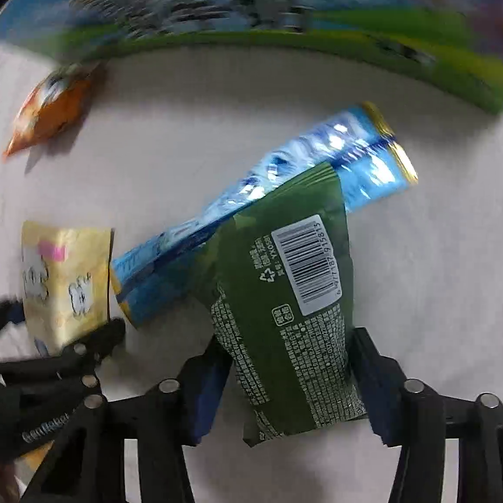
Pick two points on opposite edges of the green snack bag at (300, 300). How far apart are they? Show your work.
Physical size ≈ 4.9 cm
Edges: (213, 323), (352, 287)
Apparent size = √((352 - 213)² + (323 - 287)²) = 144 px
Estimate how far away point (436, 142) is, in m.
0.11
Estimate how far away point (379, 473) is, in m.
0.14
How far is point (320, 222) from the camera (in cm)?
8.0
